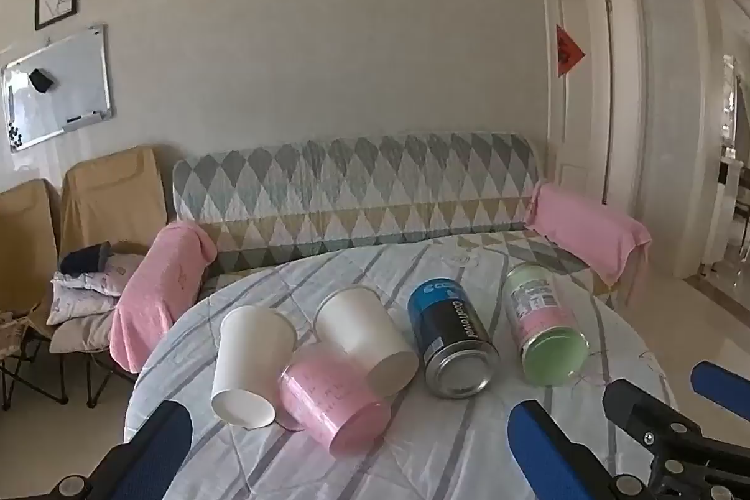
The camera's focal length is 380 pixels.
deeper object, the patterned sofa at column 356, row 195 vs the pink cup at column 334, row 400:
patterned sofa
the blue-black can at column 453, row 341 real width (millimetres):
58
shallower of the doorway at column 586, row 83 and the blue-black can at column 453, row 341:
blue-black can
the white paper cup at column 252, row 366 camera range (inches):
11.1
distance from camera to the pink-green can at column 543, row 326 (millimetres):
290
